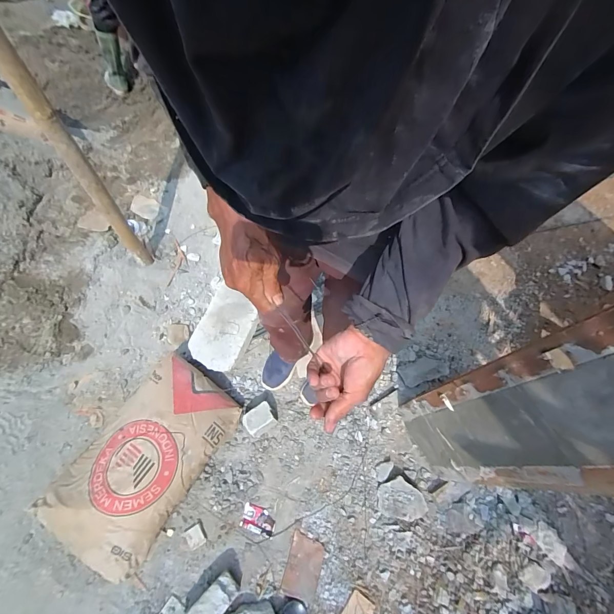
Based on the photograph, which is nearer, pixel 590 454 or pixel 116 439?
pixel 590 454

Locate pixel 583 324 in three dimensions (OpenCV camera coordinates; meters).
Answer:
(0.416, 0.026, 0.478)

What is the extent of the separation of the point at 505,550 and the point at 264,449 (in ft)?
2.752

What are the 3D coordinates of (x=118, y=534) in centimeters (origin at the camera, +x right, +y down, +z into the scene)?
(-50.5, 61.0, 85.3)

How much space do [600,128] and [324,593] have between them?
1211 mm

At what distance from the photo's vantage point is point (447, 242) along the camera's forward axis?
35.2cm

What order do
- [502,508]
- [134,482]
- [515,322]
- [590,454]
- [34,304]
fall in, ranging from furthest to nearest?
[515,322] → [34,304] → [502,508] → [134,482] → [590,454]

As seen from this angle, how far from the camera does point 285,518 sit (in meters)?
1.015

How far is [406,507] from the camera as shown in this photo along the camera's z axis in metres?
1.053

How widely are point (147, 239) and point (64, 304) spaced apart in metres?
0.417

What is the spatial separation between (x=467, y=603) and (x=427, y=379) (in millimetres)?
668

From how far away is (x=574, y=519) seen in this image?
3.451 ft

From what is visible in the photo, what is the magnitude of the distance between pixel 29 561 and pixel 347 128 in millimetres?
1353

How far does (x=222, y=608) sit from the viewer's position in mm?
858

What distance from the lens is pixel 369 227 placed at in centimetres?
26.5

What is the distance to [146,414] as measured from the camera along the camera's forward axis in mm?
970

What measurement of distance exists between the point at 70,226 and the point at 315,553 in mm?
1546

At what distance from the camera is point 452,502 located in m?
1.079

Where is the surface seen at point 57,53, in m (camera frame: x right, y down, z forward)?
(-1.542, -1.568, 1.963)

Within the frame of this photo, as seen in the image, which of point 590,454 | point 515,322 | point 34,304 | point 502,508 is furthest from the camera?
point 515,322

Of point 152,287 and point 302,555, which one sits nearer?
point 302,555

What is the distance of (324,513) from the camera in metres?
1.028

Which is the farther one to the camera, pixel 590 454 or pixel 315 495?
pixel 315 495
